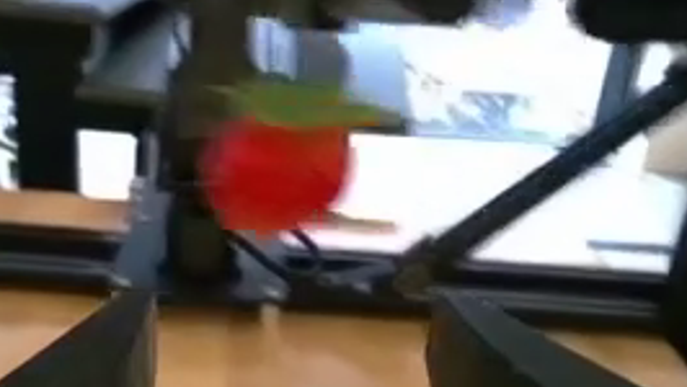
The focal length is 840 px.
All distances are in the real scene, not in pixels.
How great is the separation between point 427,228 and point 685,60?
20.1 centimetres

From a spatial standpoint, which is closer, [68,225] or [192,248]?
[192,248]

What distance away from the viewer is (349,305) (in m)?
0.630

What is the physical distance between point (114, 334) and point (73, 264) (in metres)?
0.553

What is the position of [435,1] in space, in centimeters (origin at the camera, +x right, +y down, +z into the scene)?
(1.7, -3.8, 17.0)

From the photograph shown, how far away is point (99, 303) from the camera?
600mm

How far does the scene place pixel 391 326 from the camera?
24.74 inches

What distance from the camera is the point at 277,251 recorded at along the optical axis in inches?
25.62

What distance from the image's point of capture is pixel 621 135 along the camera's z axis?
583mm

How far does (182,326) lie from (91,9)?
0.416 meters

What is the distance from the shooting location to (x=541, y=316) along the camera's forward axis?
25.43 inches

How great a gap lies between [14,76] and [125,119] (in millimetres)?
130

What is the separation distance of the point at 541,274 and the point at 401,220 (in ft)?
0.486

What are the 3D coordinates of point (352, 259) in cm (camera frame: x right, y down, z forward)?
(0.4, 5.1, 65.9)

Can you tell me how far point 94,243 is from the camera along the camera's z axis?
2.099ft

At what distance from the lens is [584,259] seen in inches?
27.97

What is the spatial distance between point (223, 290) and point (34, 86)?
404mm

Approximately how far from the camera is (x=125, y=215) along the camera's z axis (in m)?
0.704

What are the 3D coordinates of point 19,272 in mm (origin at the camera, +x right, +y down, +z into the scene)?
(-241, 59, 594)
